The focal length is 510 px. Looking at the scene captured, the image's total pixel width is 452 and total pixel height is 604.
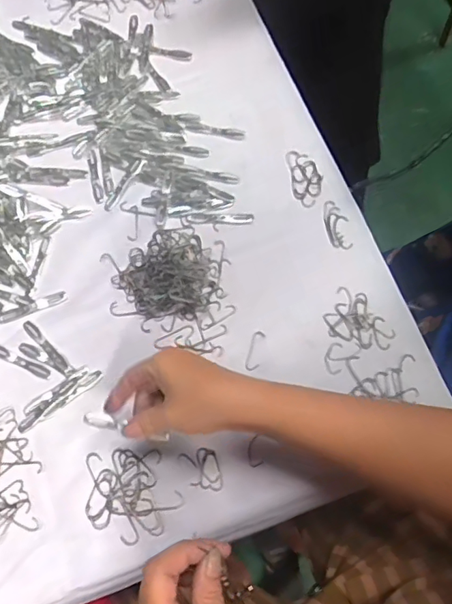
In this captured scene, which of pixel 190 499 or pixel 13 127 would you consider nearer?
pixel 190 499

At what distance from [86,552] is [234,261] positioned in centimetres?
30.7

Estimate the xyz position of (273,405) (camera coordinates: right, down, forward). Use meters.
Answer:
(0.034, 0.075, 0.361)

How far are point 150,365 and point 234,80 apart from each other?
1.294 ft

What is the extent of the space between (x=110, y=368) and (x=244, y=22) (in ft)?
1.495

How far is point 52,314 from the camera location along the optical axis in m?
0.526

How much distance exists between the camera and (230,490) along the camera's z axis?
449 millimetres

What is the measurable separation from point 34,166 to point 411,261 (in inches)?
22.41

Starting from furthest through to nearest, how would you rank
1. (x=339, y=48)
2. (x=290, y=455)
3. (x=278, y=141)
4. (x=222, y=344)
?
1. (x=339, y=48)
2. (x=278, y=141)
3. (x=222, y=344)
4. (x=290, y=455)

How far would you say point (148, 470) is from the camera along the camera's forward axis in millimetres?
459

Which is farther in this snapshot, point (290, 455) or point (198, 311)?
point (198, 311)

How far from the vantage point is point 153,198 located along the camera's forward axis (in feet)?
1.877

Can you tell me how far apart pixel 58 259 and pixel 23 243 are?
0.135 feet

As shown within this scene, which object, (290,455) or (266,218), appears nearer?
(290,455)

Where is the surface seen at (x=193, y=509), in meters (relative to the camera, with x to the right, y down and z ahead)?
(-0.028, 0.186, 0.444)

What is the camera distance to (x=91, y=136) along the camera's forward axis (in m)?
0.608

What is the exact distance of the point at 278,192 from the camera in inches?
22.24

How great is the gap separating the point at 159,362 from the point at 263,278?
0.176 metres

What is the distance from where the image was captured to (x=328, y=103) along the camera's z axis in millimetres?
1223

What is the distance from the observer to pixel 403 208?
1.668 m

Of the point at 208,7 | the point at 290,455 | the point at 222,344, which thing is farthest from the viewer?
the point at 208,7

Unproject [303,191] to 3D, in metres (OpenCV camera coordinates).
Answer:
(0.084, -0.117, 0.564)

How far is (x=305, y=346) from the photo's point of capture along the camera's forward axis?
49.6 centimetres
